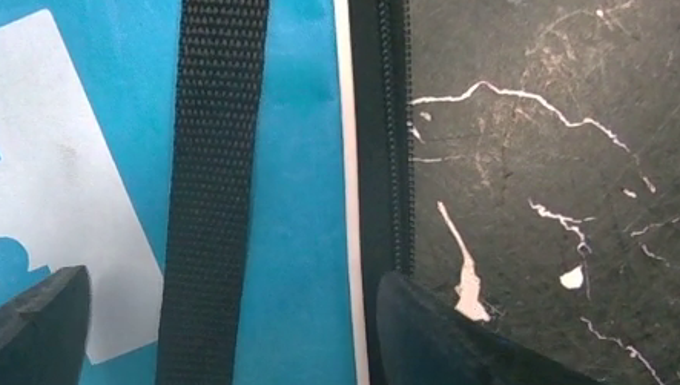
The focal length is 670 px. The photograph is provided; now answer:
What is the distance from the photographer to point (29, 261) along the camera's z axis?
0.150 m

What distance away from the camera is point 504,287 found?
174mm

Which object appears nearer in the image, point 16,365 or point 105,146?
point 16,365

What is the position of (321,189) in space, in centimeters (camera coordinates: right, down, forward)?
(-0.5, -0.1, 15.4)

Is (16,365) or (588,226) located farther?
(588,226)

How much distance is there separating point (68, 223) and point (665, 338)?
5.95 inches

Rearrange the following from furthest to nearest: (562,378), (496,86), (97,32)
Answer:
(496,86)
(97,32)
(562,378)

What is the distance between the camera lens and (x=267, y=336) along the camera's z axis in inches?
6.33

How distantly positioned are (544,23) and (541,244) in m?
0.053

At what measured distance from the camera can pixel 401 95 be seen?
159mm

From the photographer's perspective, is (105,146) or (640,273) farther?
(640,273)

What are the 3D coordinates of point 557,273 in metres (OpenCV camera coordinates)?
(0.053, 0.020, 0.174)

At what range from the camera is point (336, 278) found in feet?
0.522

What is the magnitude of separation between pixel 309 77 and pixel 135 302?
0.067 m

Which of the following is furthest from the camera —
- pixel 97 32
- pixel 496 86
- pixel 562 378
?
pixel 496 86

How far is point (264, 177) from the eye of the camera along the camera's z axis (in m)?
0.152

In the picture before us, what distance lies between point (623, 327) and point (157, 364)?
118 mm

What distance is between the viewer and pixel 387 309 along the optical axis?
14.0 centimetres

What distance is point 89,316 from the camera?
0.507 feet

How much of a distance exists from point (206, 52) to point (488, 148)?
0.070 m

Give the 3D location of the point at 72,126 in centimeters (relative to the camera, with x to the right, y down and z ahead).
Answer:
(-6.1, -1.5, 14.5)

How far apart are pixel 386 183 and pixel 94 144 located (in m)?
0.068

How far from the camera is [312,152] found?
0.498ft
